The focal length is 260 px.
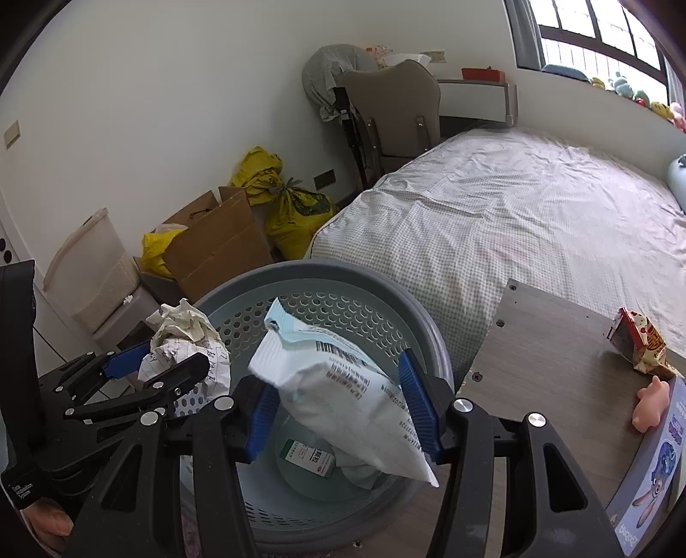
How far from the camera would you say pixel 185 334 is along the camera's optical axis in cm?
16.6

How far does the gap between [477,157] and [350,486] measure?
0.935 meters

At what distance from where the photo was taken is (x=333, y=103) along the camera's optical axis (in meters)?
1.123

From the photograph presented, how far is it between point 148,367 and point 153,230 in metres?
0.981

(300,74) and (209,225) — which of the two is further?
(300,74)

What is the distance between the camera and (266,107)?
3.481ft

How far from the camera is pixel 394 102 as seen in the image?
3.026 ft

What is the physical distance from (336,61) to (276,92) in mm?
353

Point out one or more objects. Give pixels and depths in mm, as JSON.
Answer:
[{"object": "white plastic packet", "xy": [343, 395], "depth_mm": 99}]

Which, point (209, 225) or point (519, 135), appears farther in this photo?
point (519, 135)

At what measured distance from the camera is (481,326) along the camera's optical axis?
32.4cm

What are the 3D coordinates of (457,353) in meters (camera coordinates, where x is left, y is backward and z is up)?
(-0.164, -0.346, -0.095)

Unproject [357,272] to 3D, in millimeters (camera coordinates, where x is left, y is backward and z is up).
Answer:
(-13, -246, 14)

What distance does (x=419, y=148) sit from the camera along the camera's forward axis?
1051 mm

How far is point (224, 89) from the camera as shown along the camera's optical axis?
2.870 ft

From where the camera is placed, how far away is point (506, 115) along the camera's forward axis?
2.734 feet

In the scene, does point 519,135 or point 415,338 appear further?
point 519,135

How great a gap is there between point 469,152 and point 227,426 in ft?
3.233
